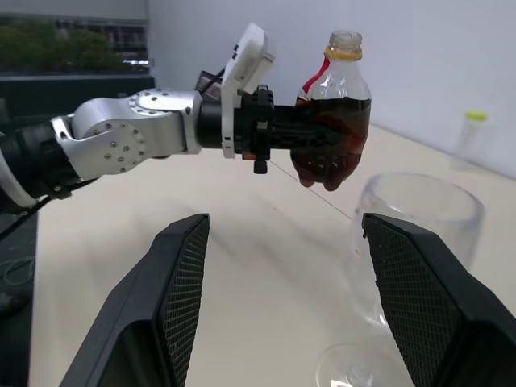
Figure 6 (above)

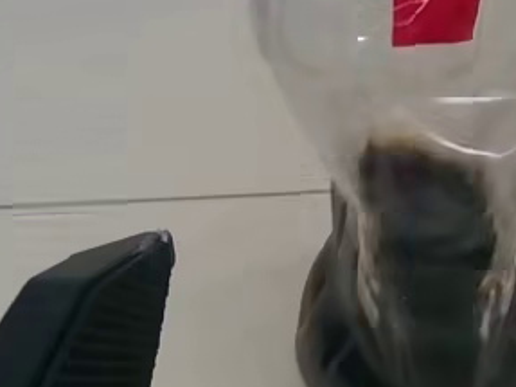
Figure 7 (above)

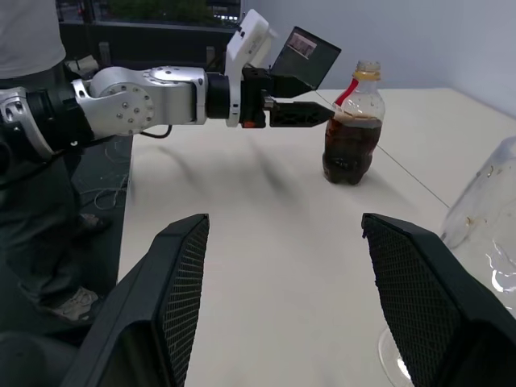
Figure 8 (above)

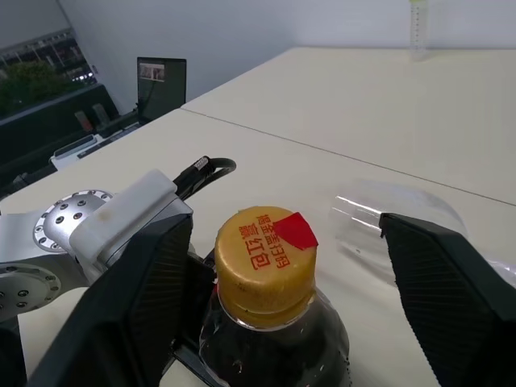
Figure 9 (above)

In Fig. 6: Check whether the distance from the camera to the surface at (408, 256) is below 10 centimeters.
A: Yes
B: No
A: Yes
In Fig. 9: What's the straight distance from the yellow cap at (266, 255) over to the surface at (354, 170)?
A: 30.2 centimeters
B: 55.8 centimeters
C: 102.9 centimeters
A: 30.2 centimeters
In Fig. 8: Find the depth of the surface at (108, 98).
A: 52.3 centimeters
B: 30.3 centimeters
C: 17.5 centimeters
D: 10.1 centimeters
B: 30.3 centimeters
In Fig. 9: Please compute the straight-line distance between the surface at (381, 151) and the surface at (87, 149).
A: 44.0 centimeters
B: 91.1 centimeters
B: 91.1 centimeters
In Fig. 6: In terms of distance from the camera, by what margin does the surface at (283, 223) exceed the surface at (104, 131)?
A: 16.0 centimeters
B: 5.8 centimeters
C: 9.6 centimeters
A: 16.0 centimeters
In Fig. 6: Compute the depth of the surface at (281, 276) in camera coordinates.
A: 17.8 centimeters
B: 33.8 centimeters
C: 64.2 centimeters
B: 33.8 centimeters
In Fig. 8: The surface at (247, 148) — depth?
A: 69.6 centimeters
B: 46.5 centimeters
B: 46.5 centimeters
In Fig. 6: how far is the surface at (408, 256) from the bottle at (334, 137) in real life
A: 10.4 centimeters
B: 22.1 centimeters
B: 22.1 centimeters
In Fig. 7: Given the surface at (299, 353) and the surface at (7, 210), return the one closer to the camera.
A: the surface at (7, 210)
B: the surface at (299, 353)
B: the surface at (299, 353)
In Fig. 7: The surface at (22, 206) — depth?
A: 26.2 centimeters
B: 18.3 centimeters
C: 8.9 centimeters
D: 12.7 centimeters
A: 26.2 centimeters
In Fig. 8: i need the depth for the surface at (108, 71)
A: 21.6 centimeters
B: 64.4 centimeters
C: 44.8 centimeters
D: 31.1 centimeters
D: 31.1 centimeters
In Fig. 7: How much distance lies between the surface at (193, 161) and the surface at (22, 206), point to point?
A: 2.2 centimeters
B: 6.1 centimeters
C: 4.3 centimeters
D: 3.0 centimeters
B: 6.1 centimeters
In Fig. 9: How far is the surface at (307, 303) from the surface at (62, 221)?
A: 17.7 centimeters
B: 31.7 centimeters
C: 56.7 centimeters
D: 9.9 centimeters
A: 17.7 centimeters
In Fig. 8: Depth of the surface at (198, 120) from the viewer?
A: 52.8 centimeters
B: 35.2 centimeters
B: 35.2 centimeters
